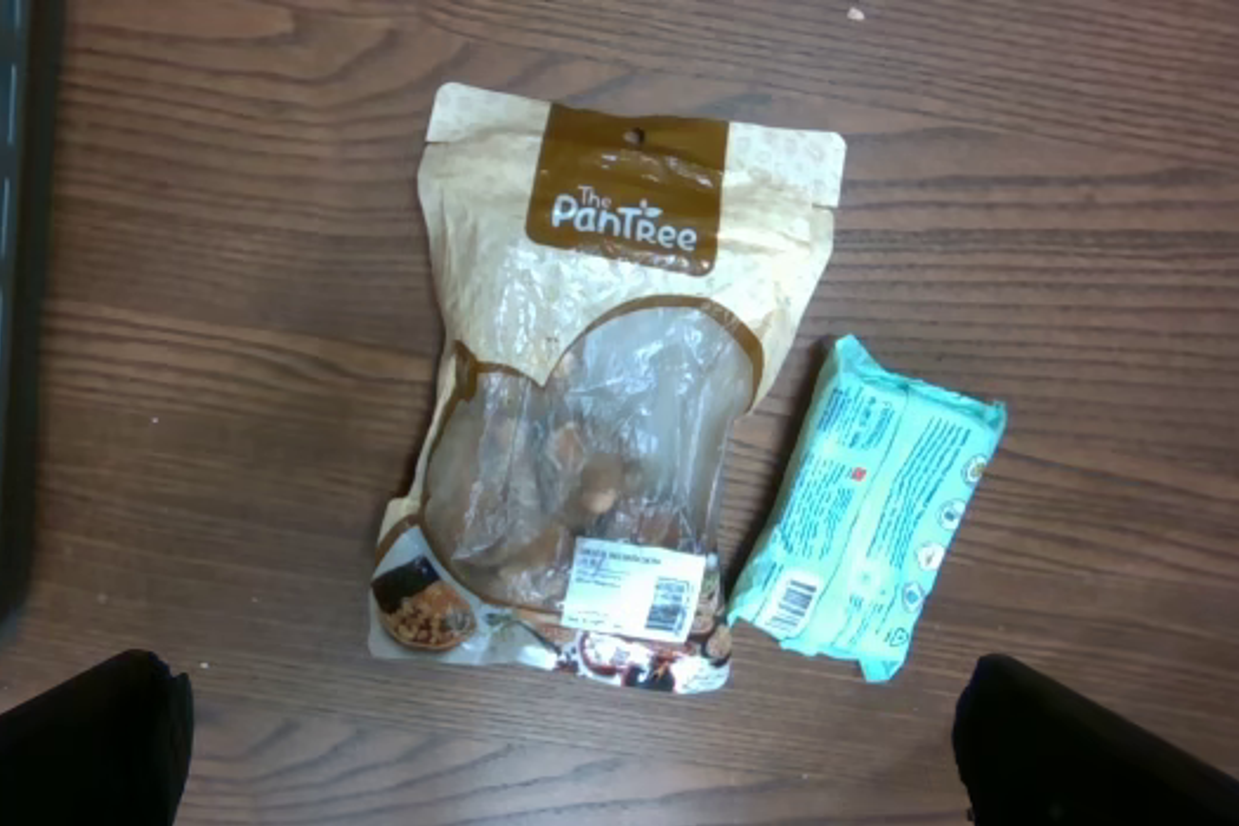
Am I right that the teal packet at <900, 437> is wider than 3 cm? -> Yes.
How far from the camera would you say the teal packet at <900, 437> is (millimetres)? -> 292
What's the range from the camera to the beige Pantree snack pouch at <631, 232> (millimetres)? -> 280
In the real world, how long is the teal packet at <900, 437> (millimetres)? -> 118
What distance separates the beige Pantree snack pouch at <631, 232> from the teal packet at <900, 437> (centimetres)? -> 12.9
